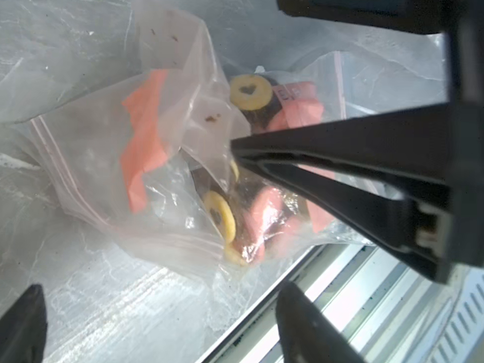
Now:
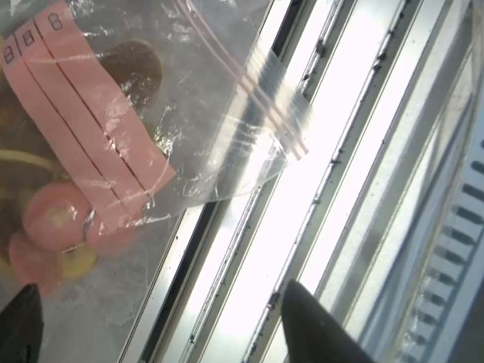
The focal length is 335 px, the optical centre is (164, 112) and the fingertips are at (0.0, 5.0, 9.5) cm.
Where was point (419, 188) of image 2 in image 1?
[411, 341]
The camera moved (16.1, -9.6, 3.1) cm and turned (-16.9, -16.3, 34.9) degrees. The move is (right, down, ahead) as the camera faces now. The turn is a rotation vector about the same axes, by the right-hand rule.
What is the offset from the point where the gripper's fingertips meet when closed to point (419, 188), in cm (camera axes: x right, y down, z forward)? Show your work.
Match in image 1: (411, 341)
Lens distortion: small
Corrected for the turn = (411, 341) rotated by (16.9, 16.3, -34.9) degrees = (654, 28)
Shift in x = 654 − 419 = 235 px
Pixels from centre = 654 − 164 = 490 px
Depth = (focal length × move right − pixels from centre × move ahead) / shift = (335 × 16.1 − 490 × 3.1) / 235 = (5393.5 − 1519) / 235 = 3874.5 / 235 = 16.5 cm
Right of the camera ≈ 12.6 cm
Down from the camera ≈ 3.5 cm
Offset = (right, down, depth) − fingertips = (12.6, 3.5, 16.5) − (0.0, 5.0, 9.5) = (12.6, -1.5, 7.0) cm
Between the fingers? no
